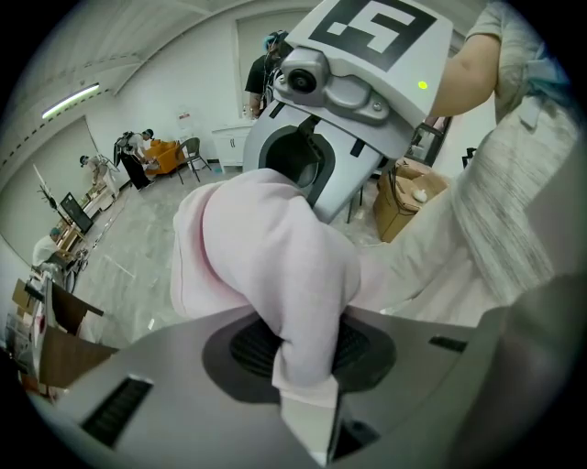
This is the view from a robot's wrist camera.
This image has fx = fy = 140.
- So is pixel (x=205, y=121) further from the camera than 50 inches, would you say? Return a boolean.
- True
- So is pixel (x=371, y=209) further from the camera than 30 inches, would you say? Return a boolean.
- True
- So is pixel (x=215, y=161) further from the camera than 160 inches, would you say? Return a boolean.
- False
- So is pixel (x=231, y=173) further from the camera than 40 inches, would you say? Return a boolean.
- True
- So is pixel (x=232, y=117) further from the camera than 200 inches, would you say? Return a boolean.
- False
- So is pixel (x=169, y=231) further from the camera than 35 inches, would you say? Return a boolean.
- True
